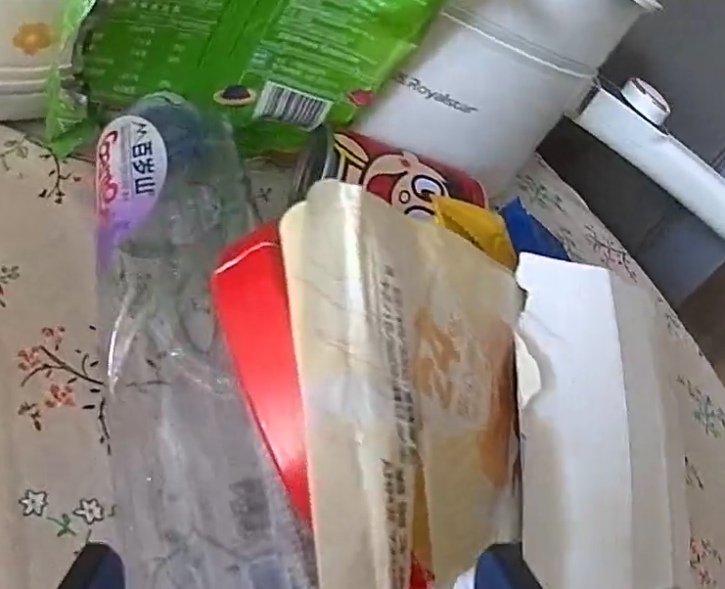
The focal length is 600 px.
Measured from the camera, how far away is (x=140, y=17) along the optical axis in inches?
8.02

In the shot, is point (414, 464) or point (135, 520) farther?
point (135, 520)

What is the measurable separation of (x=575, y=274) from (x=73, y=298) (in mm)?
185

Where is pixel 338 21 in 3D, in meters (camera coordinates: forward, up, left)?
(0.232, 0.114, 0.007)

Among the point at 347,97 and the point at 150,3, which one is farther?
the point at 347,97

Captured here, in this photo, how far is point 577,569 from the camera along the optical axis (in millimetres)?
165

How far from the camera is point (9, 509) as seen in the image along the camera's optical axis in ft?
0.490

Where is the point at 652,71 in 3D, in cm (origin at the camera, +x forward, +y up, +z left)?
(52.7, 23.2, -29.0)

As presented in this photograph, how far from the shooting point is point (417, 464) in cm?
12.4

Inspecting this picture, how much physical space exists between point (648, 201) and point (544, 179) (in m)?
0.166

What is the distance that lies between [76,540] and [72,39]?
0.559ft

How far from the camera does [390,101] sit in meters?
0.285

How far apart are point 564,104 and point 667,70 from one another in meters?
0.292

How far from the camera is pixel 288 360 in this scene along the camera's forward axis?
0.387ft

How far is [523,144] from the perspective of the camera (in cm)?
33.1

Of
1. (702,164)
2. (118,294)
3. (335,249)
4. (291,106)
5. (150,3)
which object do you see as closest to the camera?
(335,249)

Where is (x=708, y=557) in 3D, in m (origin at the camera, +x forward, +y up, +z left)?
(0.270, -0.133, -0.197)

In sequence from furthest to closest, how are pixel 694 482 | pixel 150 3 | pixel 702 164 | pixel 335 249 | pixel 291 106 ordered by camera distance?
pixel 702 164
pixel 694 482
pixel 291 106
pixel 150 3
pixel 335 249

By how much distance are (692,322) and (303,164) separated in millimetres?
541

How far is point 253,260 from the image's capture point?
4.94 inches

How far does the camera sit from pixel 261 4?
0.217 meters

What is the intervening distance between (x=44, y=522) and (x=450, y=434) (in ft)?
0.398

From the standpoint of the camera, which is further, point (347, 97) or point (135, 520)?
point (347, 97)
